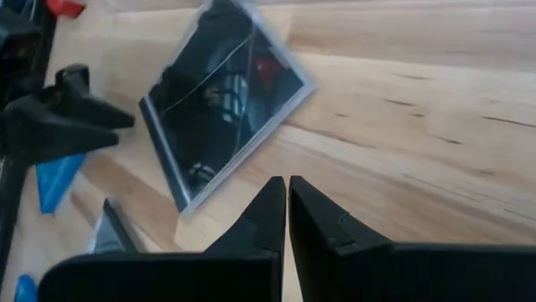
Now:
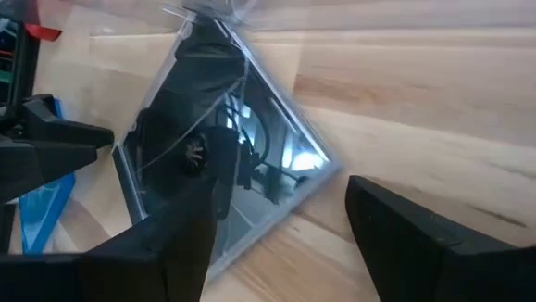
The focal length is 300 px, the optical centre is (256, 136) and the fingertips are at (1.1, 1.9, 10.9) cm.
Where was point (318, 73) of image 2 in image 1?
[307, 31]
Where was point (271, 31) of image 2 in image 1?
[273, 3]
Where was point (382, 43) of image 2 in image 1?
[348, 9]
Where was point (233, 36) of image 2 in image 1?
[244, 7]
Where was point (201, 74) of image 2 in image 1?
[218, 35]
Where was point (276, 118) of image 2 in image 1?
[274, 62]
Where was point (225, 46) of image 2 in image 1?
[237, 15]
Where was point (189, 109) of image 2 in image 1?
[206, 63]
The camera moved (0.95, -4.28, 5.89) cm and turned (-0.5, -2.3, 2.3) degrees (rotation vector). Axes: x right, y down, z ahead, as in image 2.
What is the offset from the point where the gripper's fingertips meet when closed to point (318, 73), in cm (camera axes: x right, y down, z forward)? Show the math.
Match in image 1: (307, 31)
Lens distortion: small
Corrected for the turn = (307, 31) rotated by (0.5, 2.3, -2.3) degrees = (315, 25)
Parallax in y = 25 − 73 = -48 px
Pixels from centre = 25 − 136 = -111 px
Depth = (focal length × move down − pixels from centre × move ahead) / parallax = (300 × (-4.28) − (-111) × 5.89) / (-48) = (-1284 − (-653.79)) / (-48) = -630.21 / (-48) = 13.1 cm
Right of the camera = (x − centre x) × depth / focal length = (318 − 256) × 13.1 / 300 = 2.7 cm
Down from the camera = (y − centre y) × depth / focal length = (73 − 136) × 13.1 / 300 = -2.8 cm
From the fingertips = (right, down, depth) − fingertips = (2.7, -2.8, 13.1) − (1.1, 1.9, 10.9) = (1.6, -4.7, 2.2) cm
Between the fingers? no
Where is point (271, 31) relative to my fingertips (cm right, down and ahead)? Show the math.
Match in image 1: (273, 3)
Lens distortion: small
Corrected for the turn = (273, 3) rotated by (0.5, 2.3, -2.3) degrees = (280, -1)
Parallax in y = -1 − 31 = -32 px
Pixels from centre = -1 − 136 = -137 px
Depth = (focal length × move down − pixels from centre × move ahead) / parallax = (300 × (-4.28) − (-137) × 5.89) / (-32) = (-1284 − (-806.93)) / (-32) = -477.07 / (-32) = 14.9 cm
Right of the camera = (x − centre x) × depth / focal length = (271 − 256) × 14.9 / 300 = 0.7 cm
Down from the camera = (y − centre y) × depth / focal length = (31 − 136) × 14.9 / 300 = -5.2 cm
From the fingertips = (right, down, depth) − fingertips = (0.7, -5.2, 14.9) − (1.1, 1.9, 10.9) = (-0.4, -7.1, 4.0) cm
Between the fingers? no
